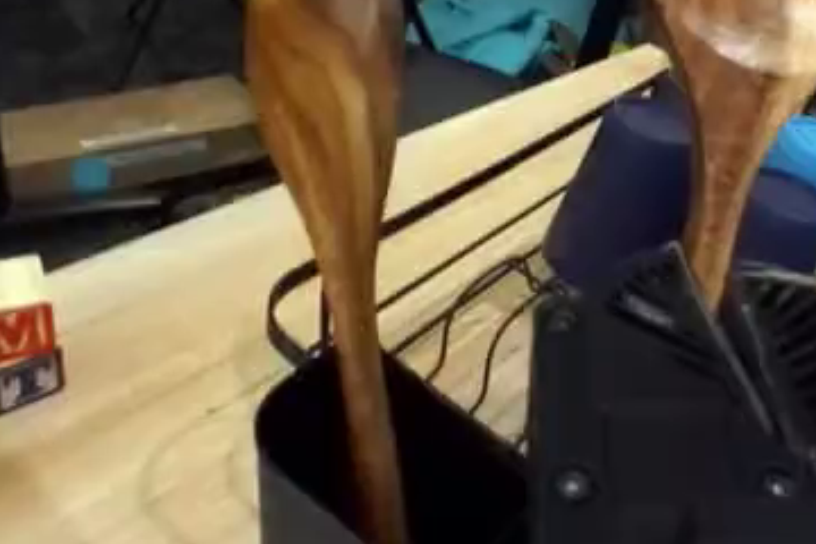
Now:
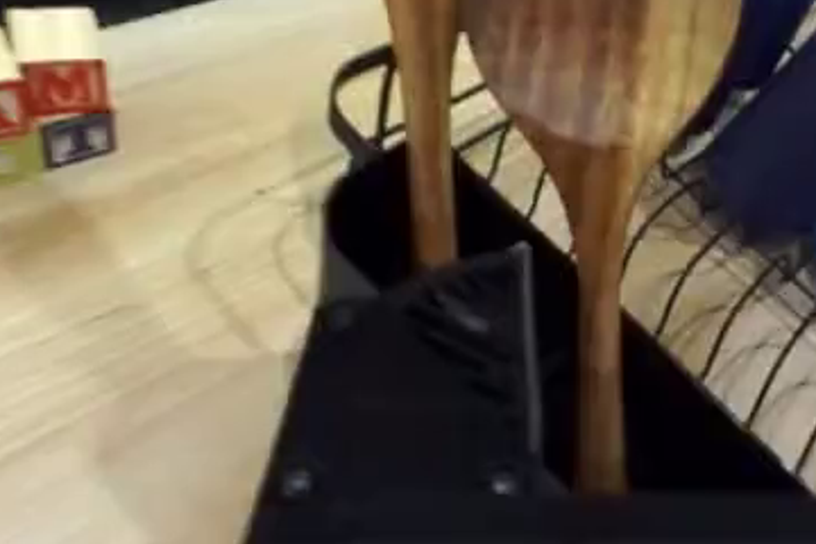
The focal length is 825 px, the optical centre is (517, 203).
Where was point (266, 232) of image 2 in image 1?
[217, 452]
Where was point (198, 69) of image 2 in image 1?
[147, 297]
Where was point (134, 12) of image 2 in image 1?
[100, 241]
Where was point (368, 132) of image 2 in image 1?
[309, 341]
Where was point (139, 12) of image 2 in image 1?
[105, 241]
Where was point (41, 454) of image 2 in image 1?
out of view
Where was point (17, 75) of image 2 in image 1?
out of view
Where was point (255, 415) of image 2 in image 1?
out of view
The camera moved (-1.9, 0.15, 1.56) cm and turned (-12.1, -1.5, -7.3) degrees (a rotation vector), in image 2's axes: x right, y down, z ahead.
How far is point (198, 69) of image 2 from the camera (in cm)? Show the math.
Match in image 1: (147, 297)
Lens distortion: small
Without the rotation = (147, 297) rotated by (12.1, 1.5, 7.3) degrees = (173, 76)
Parallax in x = 173 - 198 = -25 px
Pixels from centre = 173 - 517 = -344 px
Depth = (focal length * move right - pixels from centre * move ahead) / parallax = (825 * (-1.9) - (-344) * 1.56) / (-25) = (-1567.5 - (-536.64)) / (-25) = -1030.86 / (-25) = 41.2 cm
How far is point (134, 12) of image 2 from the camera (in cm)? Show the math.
Match in image 1: (100, 241)
Lens distortion: small
Without the rotation = (100, 241) rotated by (12.1, 1.5, 7.3) degrees = (129, 14)
Parallax in x = 129 - 134 = -5 px, too small to triangulate
Depth: about 158.5 cm
